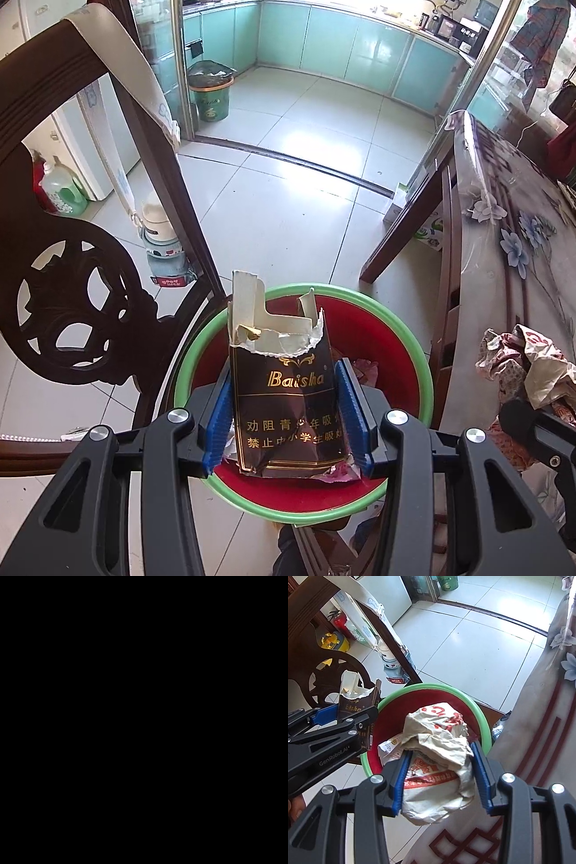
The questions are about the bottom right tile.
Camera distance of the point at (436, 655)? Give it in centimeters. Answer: 115.6 centimeters.
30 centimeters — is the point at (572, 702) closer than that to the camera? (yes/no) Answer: Yes.
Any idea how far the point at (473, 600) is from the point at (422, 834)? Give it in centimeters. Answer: 166.1 centimeters.
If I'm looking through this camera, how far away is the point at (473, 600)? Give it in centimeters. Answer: 124.3 centimeters.
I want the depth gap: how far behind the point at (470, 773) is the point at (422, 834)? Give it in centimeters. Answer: 10.2 centimeters.
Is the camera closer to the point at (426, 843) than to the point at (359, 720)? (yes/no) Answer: No.
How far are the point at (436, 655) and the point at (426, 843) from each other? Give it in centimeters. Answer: 115.2 centimeters.
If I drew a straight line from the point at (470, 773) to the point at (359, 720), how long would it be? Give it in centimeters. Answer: 11.3 centimeters.
